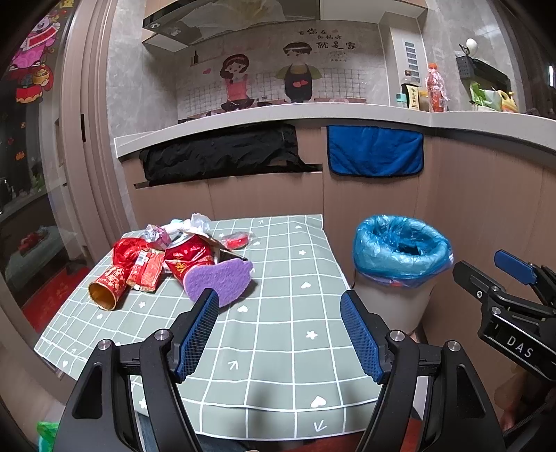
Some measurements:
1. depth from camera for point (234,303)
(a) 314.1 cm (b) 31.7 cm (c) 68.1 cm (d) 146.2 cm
b
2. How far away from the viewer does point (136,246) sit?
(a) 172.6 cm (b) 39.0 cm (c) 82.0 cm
b
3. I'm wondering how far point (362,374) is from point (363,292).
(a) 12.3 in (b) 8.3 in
a
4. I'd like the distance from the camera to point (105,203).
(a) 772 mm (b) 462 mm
a
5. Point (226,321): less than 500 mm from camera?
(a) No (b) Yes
b
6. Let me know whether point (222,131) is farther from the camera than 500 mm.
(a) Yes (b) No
a
